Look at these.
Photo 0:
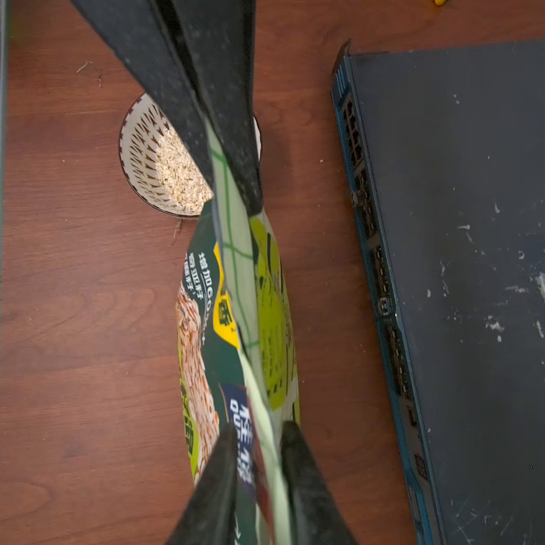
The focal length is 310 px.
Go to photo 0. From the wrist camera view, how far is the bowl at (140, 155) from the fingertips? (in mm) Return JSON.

{"answer_mm": 243}

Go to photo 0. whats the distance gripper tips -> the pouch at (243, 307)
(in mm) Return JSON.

{"answer_mm": 45}

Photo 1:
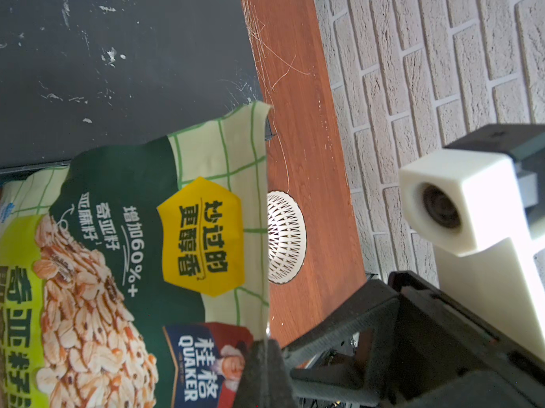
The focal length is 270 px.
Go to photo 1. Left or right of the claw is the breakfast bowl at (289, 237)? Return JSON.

{"answer": "right"}

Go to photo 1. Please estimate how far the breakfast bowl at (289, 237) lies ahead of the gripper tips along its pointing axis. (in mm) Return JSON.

{"answer_mm": 261}

